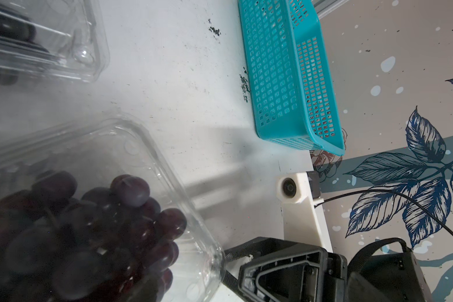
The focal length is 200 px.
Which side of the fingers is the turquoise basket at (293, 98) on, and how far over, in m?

Right: 0.064 m.

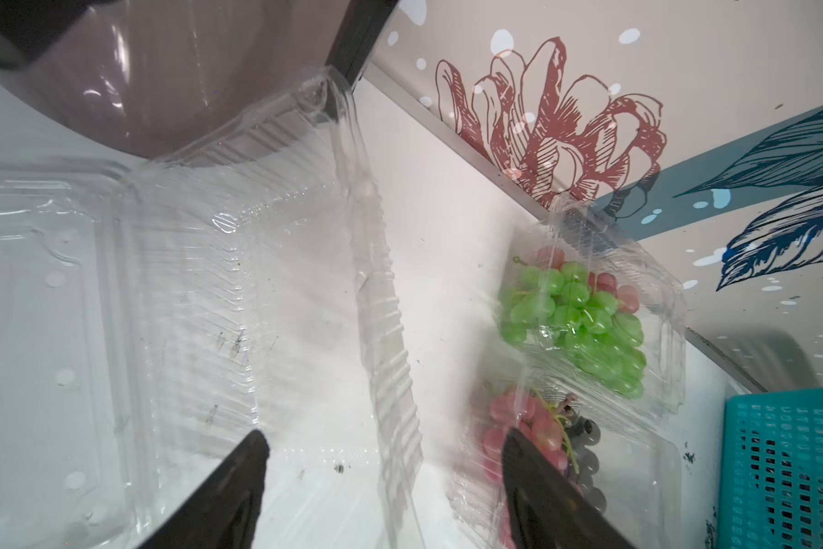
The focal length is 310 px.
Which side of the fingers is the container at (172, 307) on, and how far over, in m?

Left: 0.117 m.

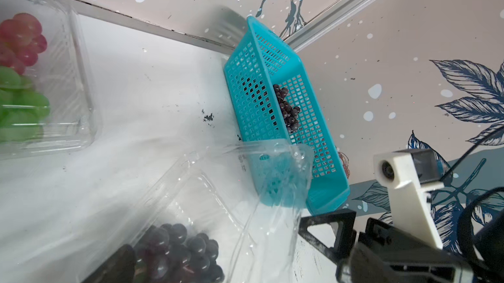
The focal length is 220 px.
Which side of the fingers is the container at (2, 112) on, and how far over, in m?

Left: 0.143 m.

